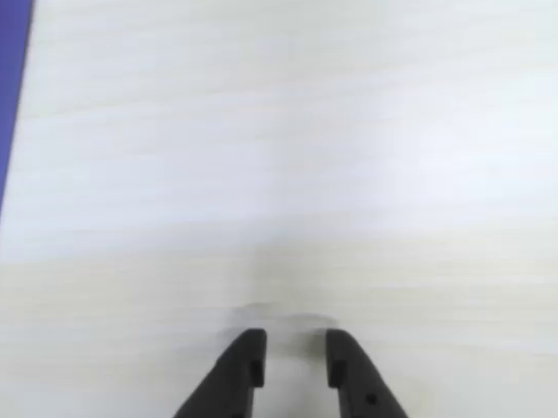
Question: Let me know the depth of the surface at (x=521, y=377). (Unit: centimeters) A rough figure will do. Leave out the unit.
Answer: 11

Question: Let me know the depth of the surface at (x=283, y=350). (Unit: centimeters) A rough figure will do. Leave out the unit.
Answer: 11

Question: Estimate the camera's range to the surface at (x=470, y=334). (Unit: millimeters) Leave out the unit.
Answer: 110

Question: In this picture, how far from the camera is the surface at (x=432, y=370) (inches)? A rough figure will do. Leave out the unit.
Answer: 4

